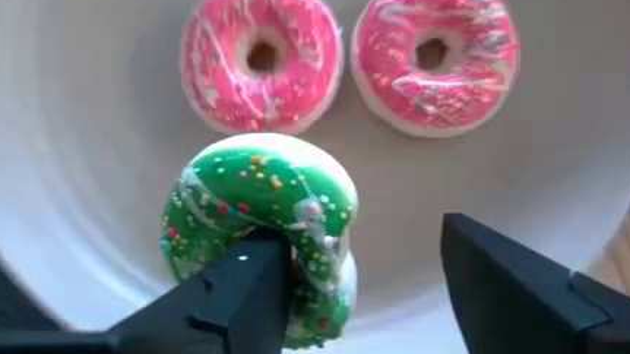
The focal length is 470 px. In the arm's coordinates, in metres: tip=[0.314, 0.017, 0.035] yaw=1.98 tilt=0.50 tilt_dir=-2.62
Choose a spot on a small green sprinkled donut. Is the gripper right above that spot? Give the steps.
Small green sprinkled donut: at (260, 180)
Where the gripper would land: (371, 226)
Offset right in the picture ≈ -0.022 m
Offset up in the picture ≈ 0.010 m
Picture right, in the arm's axes = (cos(yaw), sin(yaw)) = (cos(1.98), sin(1.98)) = (-0.398, 0.917)
Picture up, in the arm's axes = (-sin(yaw), cos(yaw)) = (-0.917, -0.398)
Move = offset right * picture right + offset up * picture up = -0.022 * (-0.398, 0.917) + 0.010 * (-0.917, -0.398) = (0.000, -0.024) m
Goal = tip + move = (0.314, 0.017) + (0.000, -0.024) = (0.314, -0.007) m
Length of the move = sqrt(0.000^2 + (-0.024)^2) = 0.024 m
Lined up (within 0.02 m)? 0.024 >= 0.02, so no
